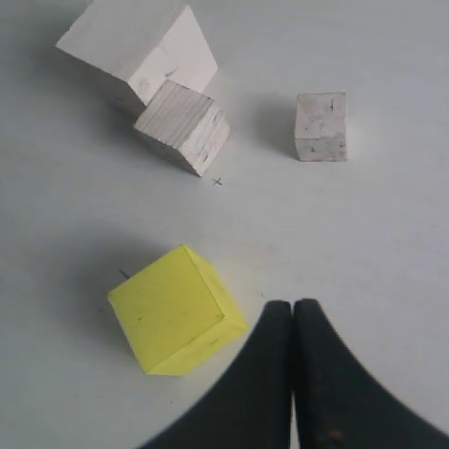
**If the robot grabbed at the view's centre and missed the large pale wooden cube near (129, 44), which way should the next attempt move, right or left? Return JSON.**
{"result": "left"}

**Sweeping the yellow cube near (177, 312) farther from the small pale wooden cube near (320, 128): fingers go on which side of the yellow cube near (177, 312), right or left, in the camera view? Return JSON.**
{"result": "right"}

**If this image were projected onto a thin screen and watched from in front of the screen, would the large pale wooden cube near (129, 44) appear to the left or right of the small pale wooden cube near (320, 128)? Return JSON.**
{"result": "left"}

